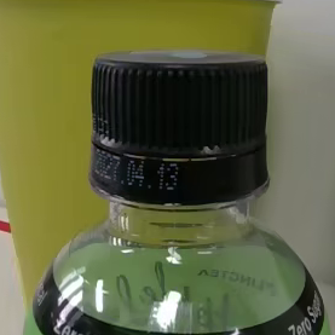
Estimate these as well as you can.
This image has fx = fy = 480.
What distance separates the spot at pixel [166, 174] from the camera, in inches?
roughly 3.6 inches
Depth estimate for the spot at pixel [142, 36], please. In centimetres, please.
roughly 23.0 centimetres
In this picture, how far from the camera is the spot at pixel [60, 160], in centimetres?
roughly 26.2 centimetres
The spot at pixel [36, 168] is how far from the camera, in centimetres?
roughly 27.2 centimetres
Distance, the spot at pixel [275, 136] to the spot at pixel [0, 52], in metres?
roughly 0.234 metres
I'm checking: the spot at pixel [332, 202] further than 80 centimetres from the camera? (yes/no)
no
